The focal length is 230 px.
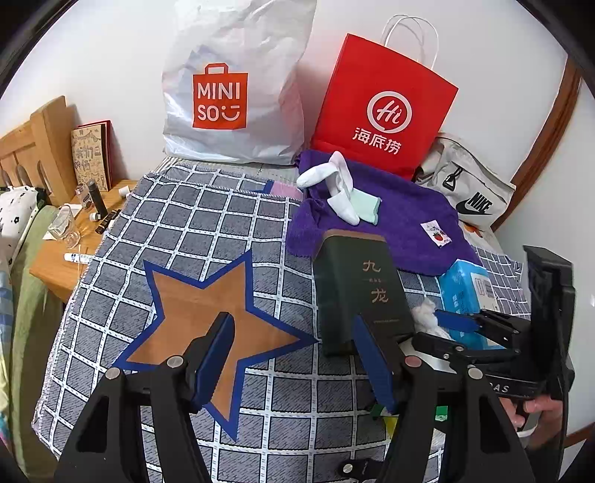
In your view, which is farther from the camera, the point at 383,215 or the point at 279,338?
the point at 383,215

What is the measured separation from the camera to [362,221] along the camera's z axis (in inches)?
13.59

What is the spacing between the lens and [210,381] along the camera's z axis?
0.245 ft

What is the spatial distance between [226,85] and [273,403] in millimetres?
370

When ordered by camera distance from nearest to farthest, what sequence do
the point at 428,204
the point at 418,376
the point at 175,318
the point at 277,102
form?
the point at 418,376
the point at 175,318
the point at 277,102
the point at 428,204

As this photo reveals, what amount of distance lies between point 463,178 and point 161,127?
743 millimetres

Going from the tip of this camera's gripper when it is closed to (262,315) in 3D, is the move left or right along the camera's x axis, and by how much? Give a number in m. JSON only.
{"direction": "left", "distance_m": 0.031}

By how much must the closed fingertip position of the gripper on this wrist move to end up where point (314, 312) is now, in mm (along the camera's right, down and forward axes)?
(23, 24, 114)

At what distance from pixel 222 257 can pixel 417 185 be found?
41.3 cm

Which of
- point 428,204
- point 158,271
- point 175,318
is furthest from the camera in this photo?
point 428,204

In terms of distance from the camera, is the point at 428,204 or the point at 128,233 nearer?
the point at 128,233

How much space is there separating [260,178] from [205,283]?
8.03 inches

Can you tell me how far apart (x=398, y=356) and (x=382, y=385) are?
0.51 inches

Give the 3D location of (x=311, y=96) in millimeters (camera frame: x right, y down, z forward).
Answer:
(37, -343, 393)

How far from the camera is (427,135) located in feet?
1.118

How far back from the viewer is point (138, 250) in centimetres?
22.7

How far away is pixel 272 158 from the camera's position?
35.7cm

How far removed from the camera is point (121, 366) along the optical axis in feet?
0.494

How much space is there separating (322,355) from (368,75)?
414mm

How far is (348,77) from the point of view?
0.282 metres

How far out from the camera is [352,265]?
21.4 centimetres

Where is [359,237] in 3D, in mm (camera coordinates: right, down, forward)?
(70, -22, 239)

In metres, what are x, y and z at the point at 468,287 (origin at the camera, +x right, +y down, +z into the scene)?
(0.244, 0.040, 0.249)

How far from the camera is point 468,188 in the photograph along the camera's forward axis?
39.9 cm

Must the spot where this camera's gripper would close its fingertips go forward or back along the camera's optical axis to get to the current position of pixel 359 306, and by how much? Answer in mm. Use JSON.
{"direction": "forward", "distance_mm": 58}

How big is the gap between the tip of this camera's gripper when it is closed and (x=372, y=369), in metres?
0.059
